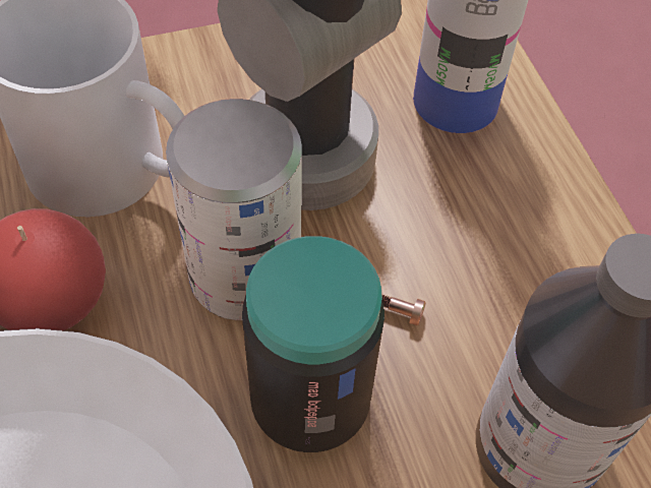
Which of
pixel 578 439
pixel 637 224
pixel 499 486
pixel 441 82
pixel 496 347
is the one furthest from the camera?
pixel 637 224

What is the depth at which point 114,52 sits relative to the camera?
21.77 inches

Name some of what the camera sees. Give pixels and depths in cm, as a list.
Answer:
- can (233, 194): 42.1 cm
- bolt (405, 308): 51.6 cm
- mug (84, 124): 49.3 cm
- bottle (585, 368): 35.7 cm

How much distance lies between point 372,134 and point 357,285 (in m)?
0.181

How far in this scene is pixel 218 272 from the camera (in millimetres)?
476

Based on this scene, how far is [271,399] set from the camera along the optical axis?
0.430m

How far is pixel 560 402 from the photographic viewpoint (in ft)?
1.216

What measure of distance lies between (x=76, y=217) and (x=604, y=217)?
0.333 metres

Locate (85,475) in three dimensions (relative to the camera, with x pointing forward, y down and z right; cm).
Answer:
(46.3, 11.9, -12.3)

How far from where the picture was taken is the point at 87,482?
1.513 ft

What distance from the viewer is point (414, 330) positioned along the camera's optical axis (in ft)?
1.706

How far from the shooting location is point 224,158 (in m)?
0.431

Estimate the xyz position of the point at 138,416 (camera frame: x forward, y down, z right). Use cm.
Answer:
(47.0, 9.0, -9.7)

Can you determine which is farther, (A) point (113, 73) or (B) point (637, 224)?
(B) point (637, 224)

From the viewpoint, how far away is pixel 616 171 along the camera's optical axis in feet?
5.223

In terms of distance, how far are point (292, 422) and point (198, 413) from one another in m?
0.047

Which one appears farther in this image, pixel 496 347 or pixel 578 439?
pixel 496 347

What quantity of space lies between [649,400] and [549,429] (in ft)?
0.160
